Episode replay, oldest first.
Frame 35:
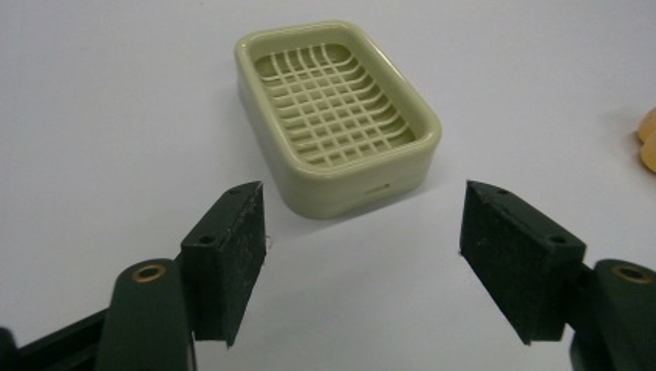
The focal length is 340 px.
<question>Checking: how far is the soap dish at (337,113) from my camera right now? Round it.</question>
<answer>8 inches</answer>
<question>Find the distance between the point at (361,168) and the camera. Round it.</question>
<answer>6 inches</answer>
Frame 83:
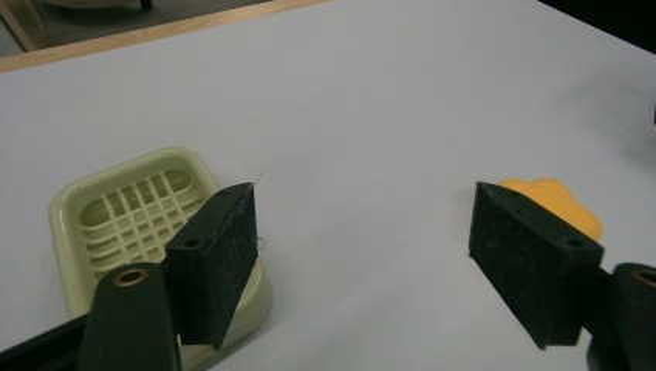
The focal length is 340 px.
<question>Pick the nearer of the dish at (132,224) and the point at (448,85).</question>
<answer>The dish at (132,224)</answer>
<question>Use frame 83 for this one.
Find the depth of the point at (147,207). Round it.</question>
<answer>8 inches</answer>
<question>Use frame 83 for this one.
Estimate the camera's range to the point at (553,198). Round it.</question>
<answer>8 inches</answer>
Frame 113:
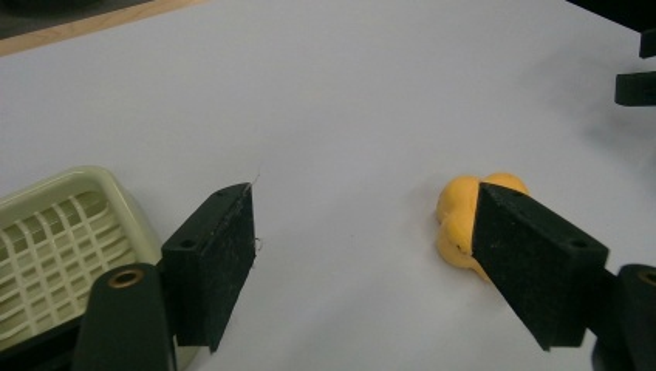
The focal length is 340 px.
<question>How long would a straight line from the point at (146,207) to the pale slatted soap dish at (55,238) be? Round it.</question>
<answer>2 inches</answer>
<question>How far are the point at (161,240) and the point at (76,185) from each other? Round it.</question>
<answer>2 inches</answer>
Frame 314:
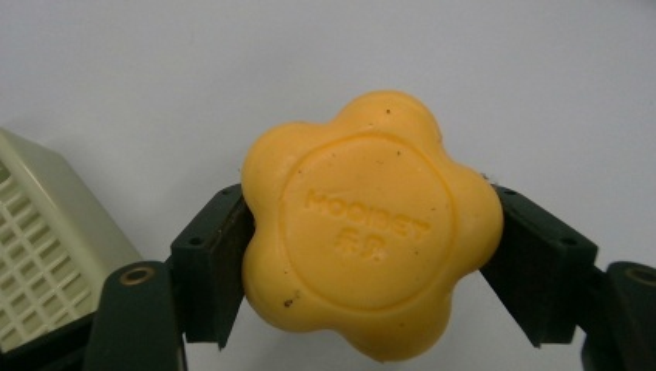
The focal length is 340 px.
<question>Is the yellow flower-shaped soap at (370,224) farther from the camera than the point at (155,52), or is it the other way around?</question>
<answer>The point at (155,52)</answer>
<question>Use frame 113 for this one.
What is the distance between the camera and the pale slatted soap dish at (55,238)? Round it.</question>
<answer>7 inches</answer>
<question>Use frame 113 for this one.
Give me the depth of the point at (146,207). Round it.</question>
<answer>8 inches</answer>
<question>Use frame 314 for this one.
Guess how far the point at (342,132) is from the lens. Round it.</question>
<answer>3 inches</answer>
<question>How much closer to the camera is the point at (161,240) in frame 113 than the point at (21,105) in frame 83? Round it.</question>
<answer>3 inches</answer>
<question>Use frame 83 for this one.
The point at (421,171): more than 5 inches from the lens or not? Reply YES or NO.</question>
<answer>YES</answer>
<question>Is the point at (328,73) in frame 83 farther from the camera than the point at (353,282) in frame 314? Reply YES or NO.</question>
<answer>YES</answer>
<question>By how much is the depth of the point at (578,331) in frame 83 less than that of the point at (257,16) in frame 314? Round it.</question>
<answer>5 inches</answer>
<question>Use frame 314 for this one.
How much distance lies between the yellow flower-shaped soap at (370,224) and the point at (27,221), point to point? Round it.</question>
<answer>6 inches</answer>
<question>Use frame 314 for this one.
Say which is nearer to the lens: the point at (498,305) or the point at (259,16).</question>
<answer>The point at (498,305)</answer>
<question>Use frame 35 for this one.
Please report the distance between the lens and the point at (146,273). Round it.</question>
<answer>3 inches</answer>
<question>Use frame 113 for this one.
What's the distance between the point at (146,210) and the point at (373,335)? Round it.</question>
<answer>6 inches</answer>
